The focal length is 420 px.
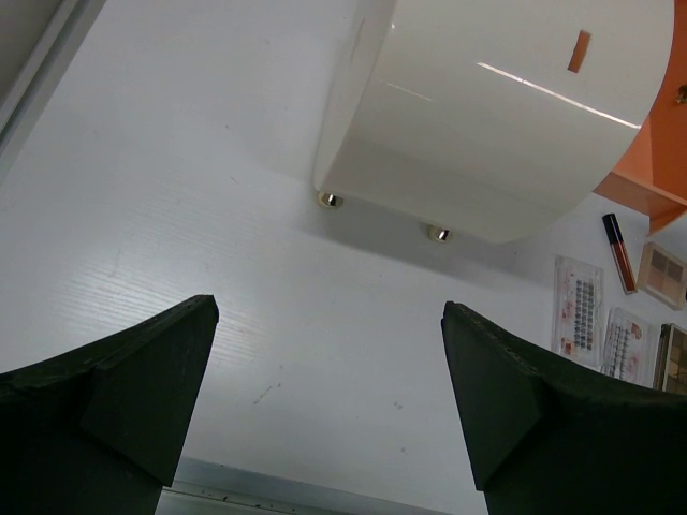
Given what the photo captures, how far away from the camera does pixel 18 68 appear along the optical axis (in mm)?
378

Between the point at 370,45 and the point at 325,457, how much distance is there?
327 mm

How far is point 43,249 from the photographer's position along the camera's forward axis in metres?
0.345

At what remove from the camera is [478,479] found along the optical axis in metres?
0.113

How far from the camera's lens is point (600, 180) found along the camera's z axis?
0.262 metres

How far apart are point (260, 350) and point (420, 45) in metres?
0.275

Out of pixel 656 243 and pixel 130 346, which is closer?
pixel 130 346

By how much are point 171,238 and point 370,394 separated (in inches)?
9.16

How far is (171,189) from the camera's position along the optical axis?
1.272 feet

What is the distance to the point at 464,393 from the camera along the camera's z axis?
4.95 inches

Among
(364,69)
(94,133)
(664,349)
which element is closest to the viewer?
(364,69)

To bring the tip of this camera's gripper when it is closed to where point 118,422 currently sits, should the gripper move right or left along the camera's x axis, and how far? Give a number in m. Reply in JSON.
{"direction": "left", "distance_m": 0.039}

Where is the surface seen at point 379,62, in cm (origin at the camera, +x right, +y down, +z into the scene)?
(1.9, -10.5, 22.1)

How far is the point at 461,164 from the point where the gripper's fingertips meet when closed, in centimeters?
15.9

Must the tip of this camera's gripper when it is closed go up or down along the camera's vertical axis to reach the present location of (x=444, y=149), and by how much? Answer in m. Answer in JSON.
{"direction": "up", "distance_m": 0.084}

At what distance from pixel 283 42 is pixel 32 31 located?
0.777 feet

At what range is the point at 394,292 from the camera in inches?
16.89

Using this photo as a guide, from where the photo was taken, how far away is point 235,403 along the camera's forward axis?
36.1 centimetres

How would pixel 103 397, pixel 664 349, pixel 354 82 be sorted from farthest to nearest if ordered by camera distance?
pixel 664 349 > pixel 354 82 > pixel 103 397

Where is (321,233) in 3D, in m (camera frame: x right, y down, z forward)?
(-0.022, -0.028, 0.421)

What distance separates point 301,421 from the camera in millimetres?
373

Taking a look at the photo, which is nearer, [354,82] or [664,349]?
[354,82]

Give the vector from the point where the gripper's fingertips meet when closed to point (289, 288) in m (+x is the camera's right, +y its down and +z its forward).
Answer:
(-0.045, 0.008, 0.249)

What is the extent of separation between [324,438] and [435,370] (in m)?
0.128

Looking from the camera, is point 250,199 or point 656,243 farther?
point 656,243

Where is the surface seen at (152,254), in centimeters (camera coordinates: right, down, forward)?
(-16.7, -0.6, 36.9)

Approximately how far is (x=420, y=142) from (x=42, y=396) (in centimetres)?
23.1
